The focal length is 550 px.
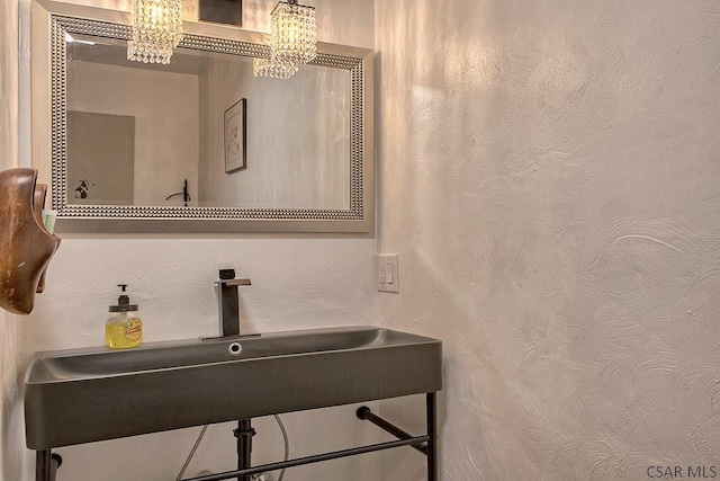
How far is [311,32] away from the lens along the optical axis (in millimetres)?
1637

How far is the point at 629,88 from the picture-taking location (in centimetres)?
97

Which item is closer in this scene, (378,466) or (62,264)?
(62,264)

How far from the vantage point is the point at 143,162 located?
152 cm

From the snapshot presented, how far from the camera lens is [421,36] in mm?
1598

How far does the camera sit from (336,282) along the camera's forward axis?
1.77m

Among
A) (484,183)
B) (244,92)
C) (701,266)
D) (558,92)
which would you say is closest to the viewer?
(701,266)

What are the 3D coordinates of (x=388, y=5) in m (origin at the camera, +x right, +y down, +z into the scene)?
(0.09, -0.75, 1.76)

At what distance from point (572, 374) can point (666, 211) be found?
375 millimetres

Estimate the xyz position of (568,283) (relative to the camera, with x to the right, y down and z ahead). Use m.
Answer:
(0.42, 0.09, 1.10)

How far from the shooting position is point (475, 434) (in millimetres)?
1377

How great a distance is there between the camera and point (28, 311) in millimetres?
661

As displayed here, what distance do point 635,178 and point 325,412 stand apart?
117cm

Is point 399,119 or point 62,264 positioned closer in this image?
point 62,264

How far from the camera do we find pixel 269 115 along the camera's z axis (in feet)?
5.51

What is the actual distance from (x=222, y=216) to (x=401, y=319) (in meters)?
0.62

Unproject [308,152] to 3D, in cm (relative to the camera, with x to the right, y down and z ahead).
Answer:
(-16, -28, 174)

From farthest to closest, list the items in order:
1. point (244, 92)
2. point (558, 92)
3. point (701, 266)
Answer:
point (244, 92)
point (558, 92)
point (701, 266)

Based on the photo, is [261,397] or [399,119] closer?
[261,397]

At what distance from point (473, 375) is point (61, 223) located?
1121mm

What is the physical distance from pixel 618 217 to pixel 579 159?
0.15 metres

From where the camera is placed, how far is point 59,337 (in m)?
1.42

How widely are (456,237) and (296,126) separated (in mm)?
634
